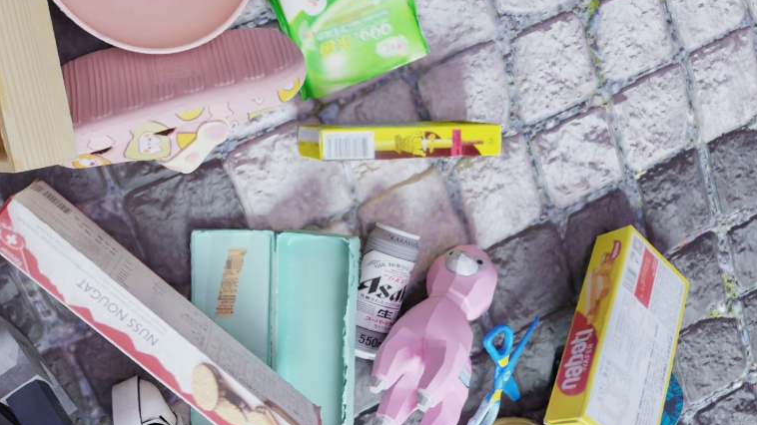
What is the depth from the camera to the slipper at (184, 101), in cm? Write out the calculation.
Edge pixels: (70, 113), (305, 78)
Real size across the view: about 16.8 cm
Size in the image = sqrt((305 - 70)^2 + (113 - 78)^2) = 238 px
Focal length: about 920 px
Distance = focal length * real size / size in the image = 920 * 16.8 / 238 = 64.9 cm
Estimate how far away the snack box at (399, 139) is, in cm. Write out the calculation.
Edge pixels: (297, 144), (502, 137)
Real size across the view: about 16.0 cm
Size in the image = sqrt((502 - 297)^2 + (144 - 137)^2) = 205 px
Distance = focal length * real size / size in the image = 920 * 16.0 / 205 = 71.8 cm
